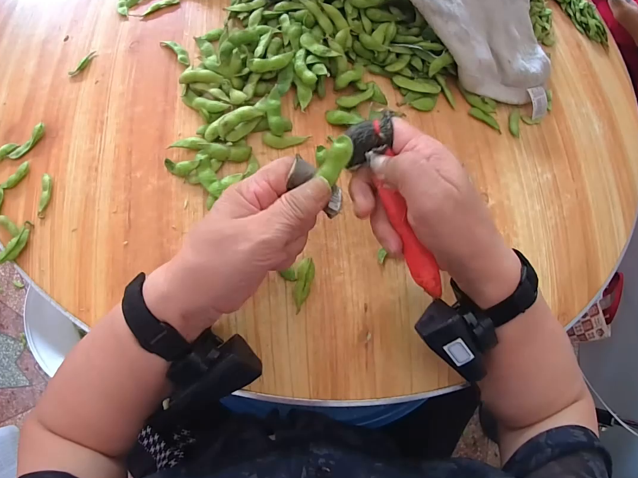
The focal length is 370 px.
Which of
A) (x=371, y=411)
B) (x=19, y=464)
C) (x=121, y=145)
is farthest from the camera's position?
(x=371, y=411)

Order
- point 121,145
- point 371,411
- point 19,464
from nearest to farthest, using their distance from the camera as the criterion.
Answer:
point 19,464 < point 121,145 < point 371,411

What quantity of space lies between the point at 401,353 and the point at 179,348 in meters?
0.18

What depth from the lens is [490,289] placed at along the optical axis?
226 mm

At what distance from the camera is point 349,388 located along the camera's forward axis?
28.9cm

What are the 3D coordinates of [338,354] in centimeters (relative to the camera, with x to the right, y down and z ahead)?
(1.8, 9.6, 29.3)

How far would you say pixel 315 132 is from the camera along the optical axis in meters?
0.33

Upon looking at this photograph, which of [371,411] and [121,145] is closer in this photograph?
[121,145]

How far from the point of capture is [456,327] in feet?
0.76

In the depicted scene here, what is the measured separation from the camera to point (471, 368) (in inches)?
9.60

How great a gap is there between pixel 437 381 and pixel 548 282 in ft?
0.55

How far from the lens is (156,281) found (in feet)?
0.70

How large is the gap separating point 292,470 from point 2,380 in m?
1.29

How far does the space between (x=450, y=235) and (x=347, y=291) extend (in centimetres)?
12.0

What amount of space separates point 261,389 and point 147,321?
4.47 inches

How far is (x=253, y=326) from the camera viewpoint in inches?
11.33

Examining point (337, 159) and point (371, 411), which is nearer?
point (337, 159)

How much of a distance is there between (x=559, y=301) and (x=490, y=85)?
0.806ft

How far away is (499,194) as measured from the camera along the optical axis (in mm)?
346

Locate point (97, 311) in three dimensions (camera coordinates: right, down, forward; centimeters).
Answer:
(-19.1, 6.4, 26.9)

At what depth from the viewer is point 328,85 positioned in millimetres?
335

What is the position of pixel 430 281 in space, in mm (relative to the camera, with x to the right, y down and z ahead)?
(82, 30, 256)
